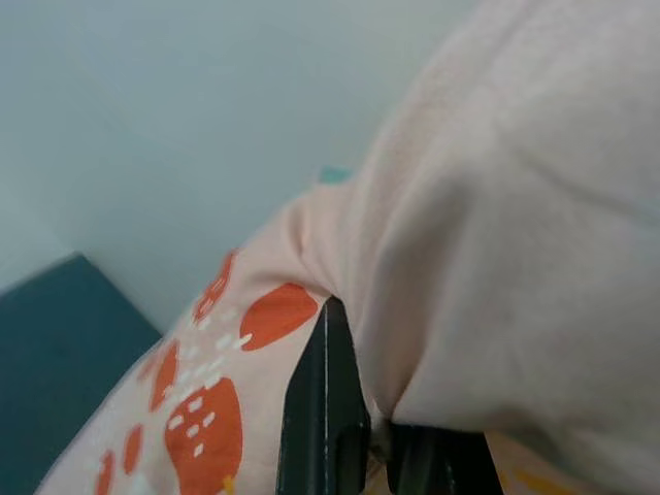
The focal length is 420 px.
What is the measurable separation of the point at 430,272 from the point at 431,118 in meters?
0.027

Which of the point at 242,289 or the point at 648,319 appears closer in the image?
the point at 648,319

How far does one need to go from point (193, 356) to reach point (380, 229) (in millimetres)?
103

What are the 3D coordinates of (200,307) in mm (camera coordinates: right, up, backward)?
(-53, -28, -171)

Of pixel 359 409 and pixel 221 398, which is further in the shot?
pixel 221 398

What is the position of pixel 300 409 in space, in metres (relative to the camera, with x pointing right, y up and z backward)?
(-0.005, -0.028, -0.069)

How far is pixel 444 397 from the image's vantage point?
0.217 ft

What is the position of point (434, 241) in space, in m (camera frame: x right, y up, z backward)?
(0.016, 0.000, -0.064)

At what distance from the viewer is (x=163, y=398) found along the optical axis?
0.155 m

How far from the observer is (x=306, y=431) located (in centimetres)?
6.7

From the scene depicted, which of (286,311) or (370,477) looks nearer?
(370,477)

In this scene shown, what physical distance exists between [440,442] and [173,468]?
8.6 cm

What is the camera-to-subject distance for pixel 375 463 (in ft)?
0.235

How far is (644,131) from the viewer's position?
0.072 m

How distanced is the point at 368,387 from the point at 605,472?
38 mm

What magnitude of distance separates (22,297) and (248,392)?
3.405 ft

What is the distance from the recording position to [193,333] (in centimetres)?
15.8

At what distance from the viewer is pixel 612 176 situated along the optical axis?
0.072 meters

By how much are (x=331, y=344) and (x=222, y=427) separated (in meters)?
0.061

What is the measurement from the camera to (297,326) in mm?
120

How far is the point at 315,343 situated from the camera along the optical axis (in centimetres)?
7.1
